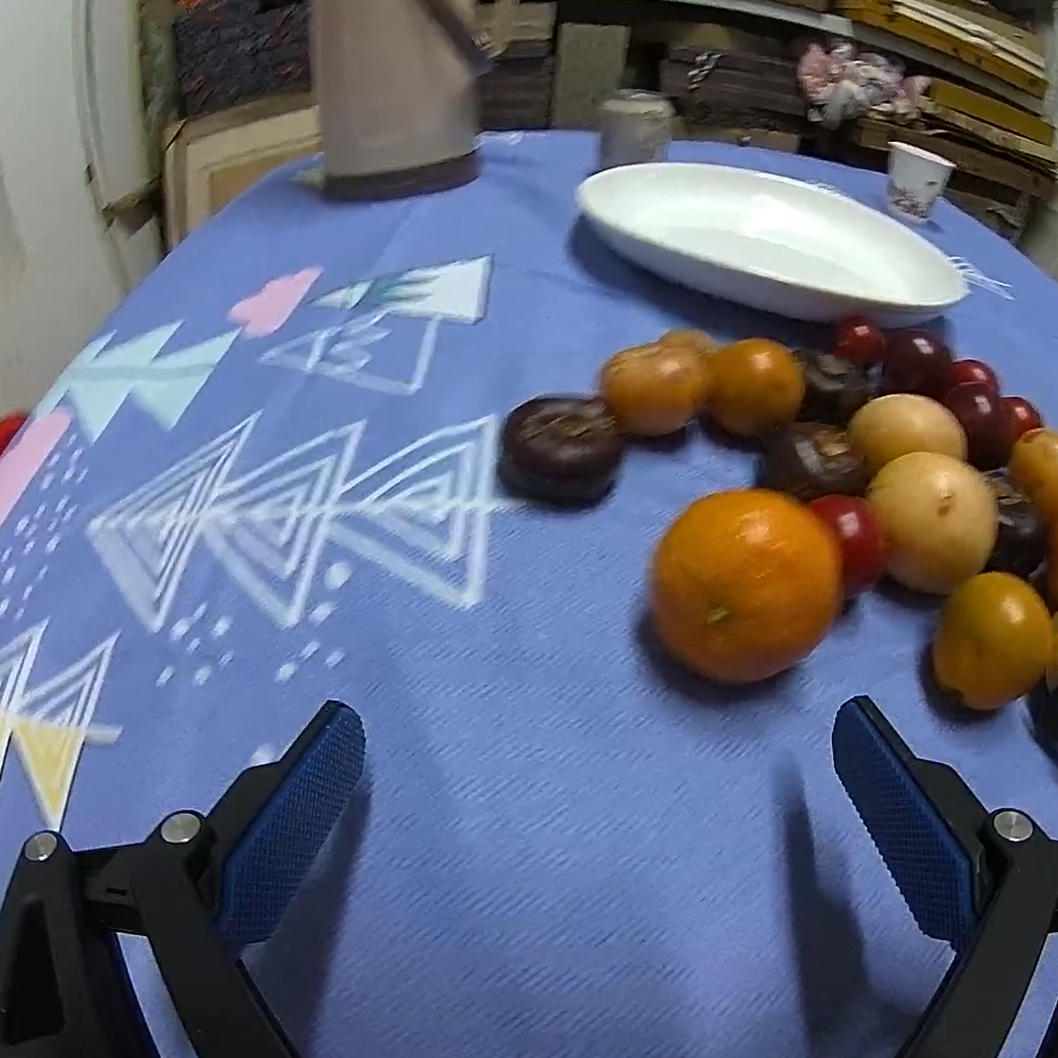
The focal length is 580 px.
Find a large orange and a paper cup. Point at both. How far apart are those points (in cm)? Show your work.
Large orange: pixel (745, 585), depth ≈ 12.3 cm
Paper cup: pixel (918, 180), depth ≈ 46.7 cm
Offset across the image ≈ 50.2 cm
Depth offset = 46.7 − 12.3 = 34.4 cm
Distance = √(offset across the image² + depth offset²) = √(50.2² + 34.4²) = 60.9 cm
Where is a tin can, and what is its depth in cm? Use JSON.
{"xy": [634, 126], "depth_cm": 41.4}
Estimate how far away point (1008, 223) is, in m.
1.247
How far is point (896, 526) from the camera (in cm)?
15.7
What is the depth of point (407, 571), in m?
0.166
